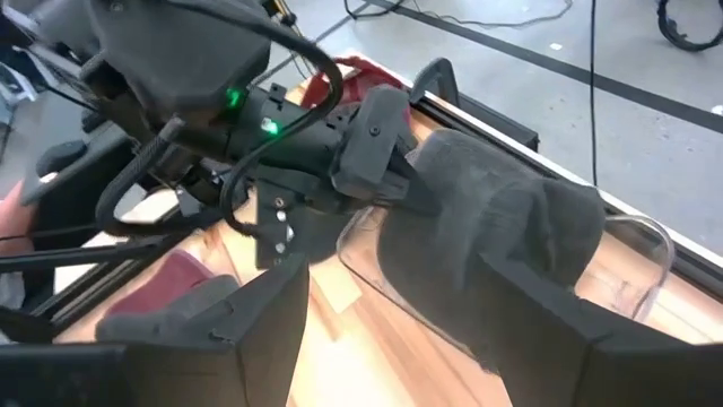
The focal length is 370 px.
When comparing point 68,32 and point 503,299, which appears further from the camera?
point 68,32

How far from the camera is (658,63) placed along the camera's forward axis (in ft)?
4.933

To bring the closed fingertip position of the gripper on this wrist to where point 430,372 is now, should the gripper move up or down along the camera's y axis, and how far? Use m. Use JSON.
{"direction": "down", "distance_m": 0.154}

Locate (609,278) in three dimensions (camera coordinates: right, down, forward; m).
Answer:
(0.255, 0.073, 0.369)

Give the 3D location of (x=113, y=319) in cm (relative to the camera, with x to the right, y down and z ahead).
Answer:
(-31.2, 14.4, 46.3)

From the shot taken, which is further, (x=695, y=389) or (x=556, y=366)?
(x=556, y=366)

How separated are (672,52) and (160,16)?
6.627ft

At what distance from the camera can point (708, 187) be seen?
117.3 cm

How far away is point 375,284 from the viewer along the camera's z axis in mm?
461

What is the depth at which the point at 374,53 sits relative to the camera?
234.7cm

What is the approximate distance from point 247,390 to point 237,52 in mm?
141

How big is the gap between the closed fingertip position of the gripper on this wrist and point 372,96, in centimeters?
10.1

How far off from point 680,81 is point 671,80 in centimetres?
2.9

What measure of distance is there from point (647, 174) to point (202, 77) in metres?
1.545

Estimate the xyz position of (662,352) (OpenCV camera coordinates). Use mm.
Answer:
(41, 20, 49)

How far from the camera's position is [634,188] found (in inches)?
49.39

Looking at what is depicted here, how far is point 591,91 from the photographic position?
1.553 meters

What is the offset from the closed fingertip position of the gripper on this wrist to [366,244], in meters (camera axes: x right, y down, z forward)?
(0.001, 0.034, 0.390)

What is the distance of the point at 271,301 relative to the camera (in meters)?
0.073

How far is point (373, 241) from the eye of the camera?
1.639ft

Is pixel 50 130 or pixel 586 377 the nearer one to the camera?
pixel 586 377

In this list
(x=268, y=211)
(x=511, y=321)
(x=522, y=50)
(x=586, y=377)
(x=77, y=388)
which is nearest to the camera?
(x=77, y=388)

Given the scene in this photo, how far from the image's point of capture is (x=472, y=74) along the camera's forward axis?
6.193 ft

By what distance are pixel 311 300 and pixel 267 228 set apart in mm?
288

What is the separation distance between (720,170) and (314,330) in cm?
146.9

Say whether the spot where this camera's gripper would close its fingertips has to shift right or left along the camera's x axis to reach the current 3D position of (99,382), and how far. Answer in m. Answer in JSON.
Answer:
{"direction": "left", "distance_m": 0.036}

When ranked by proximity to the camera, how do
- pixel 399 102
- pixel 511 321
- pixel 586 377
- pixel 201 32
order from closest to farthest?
pixel 586 377, pixel 511 321, pixel 201 32, pixel 399 102
